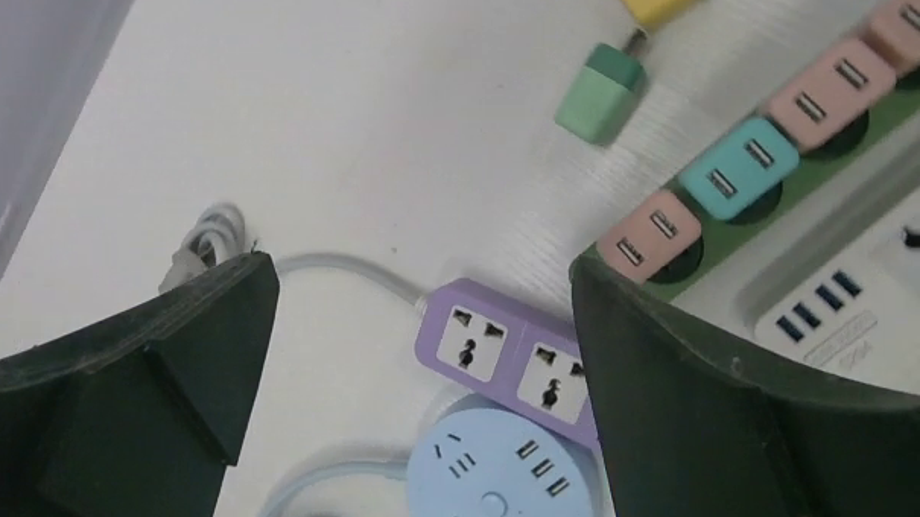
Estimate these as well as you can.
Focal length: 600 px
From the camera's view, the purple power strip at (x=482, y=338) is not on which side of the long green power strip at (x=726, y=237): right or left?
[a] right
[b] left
[a] right
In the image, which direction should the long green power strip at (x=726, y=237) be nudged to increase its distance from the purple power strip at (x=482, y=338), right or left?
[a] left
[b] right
[b] right
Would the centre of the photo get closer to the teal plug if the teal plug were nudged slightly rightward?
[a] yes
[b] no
[b] no
